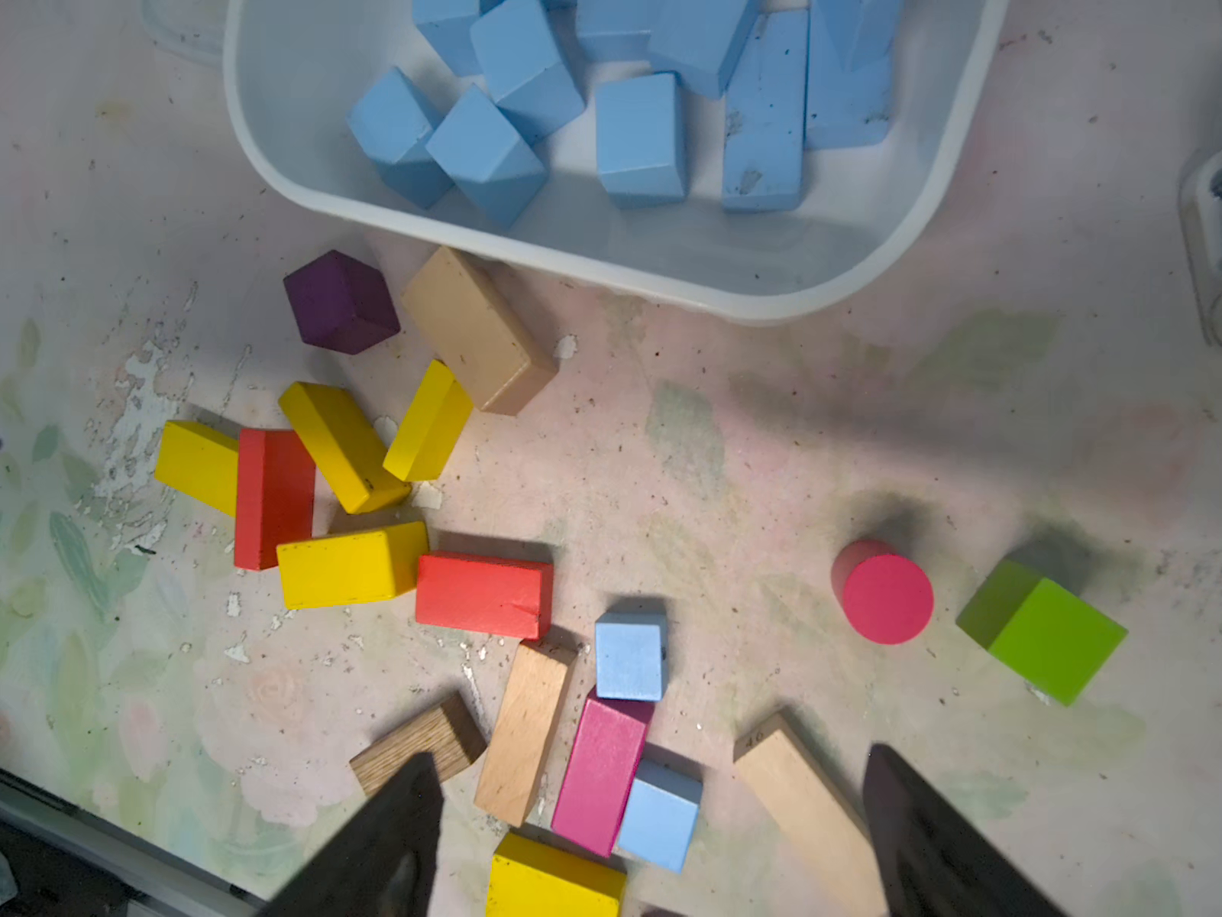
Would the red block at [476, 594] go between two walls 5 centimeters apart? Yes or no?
yes

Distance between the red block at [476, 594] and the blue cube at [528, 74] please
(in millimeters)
195 millimeters

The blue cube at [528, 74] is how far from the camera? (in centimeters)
19.4 centimeters

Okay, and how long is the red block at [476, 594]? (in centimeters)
6.2 centimeters

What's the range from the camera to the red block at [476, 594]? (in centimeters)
22.6 centimeters

